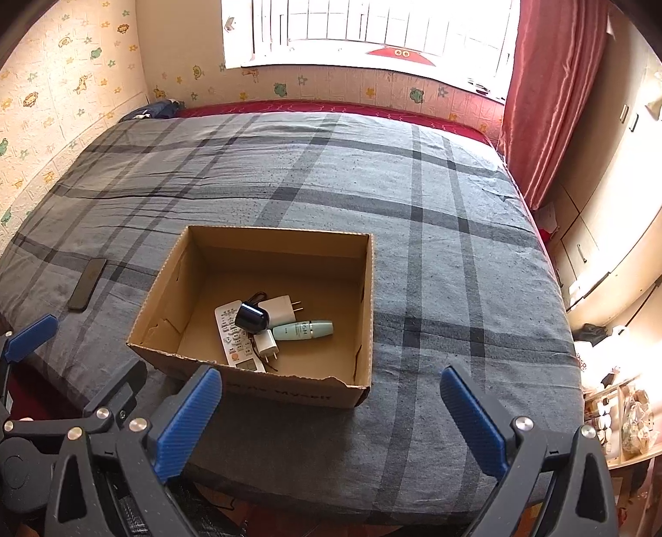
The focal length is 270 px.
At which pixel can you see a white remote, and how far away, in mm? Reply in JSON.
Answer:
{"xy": [231, 341], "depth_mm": 361}

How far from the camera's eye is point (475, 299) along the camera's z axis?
434 mm

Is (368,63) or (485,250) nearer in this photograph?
(485,250)

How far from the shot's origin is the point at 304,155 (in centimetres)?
73.8

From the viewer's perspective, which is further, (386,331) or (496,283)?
(496,283)

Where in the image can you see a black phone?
[88,283]

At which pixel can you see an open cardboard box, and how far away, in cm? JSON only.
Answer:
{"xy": [368, 302], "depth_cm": 30.7}

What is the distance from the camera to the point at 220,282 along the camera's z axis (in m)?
0.453

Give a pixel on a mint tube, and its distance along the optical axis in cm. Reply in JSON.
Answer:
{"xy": [303, 330], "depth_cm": 37.0}

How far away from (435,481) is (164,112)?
1.806 m

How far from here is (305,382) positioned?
241 millimetres

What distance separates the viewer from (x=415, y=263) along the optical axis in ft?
1.606

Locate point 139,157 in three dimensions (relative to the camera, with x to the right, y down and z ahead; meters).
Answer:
(-0.771, -0.471, 0.812)

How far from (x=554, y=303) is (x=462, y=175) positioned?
0.469 meters

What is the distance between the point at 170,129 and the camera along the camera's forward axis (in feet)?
3.041

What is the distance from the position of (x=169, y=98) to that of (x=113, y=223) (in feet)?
4.168

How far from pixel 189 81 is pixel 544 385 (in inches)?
78.61

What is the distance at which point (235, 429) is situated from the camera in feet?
0.966

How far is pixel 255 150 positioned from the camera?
30.03 inches

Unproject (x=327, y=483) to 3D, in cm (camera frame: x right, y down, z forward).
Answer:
(-0.4, 26.9, 25.5)

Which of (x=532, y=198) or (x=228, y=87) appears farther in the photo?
(x=228, y=87)

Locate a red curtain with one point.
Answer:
(550, 77)
